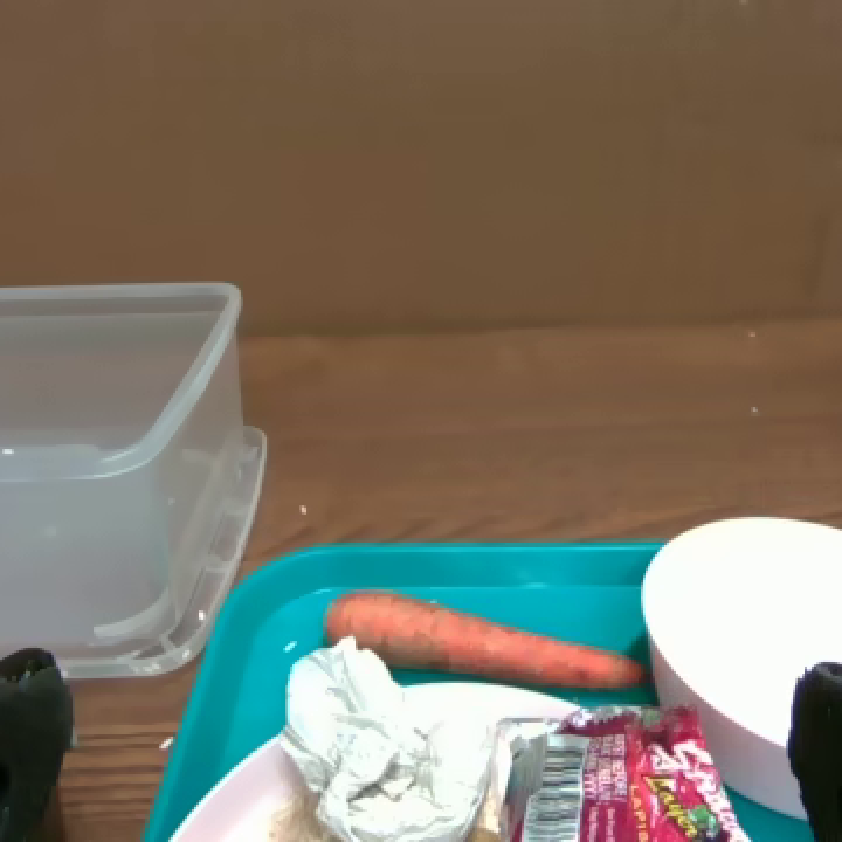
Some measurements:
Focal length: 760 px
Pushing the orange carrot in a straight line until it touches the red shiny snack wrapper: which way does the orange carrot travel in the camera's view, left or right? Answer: right
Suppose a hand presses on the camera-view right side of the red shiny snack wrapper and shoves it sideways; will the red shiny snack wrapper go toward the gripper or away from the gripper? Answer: toward the gripper
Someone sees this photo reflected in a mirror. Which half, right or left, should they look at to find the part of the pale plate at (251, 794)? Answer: right
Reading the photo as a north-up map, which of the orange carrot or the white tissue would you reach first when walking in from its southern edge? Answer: the white tissue
